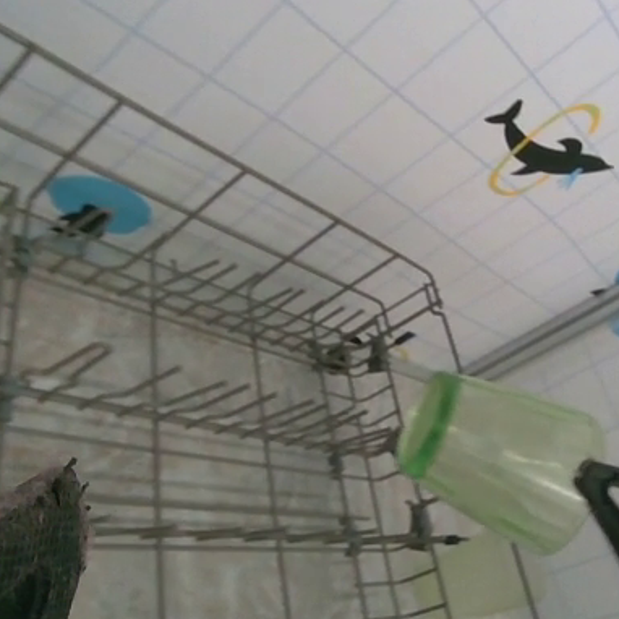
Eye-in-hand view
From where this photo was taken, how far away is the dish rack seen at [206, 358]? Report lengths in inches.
Around 23.3 in
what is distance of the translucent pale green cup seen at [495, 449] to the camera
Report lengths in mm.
Around 325 mm
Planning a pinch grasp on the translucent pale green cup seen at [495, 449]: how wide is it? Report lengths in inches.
Around 3.6 in
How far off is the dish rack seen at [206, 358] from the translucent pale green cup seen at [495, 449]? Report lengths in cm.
Around 34.7 cm
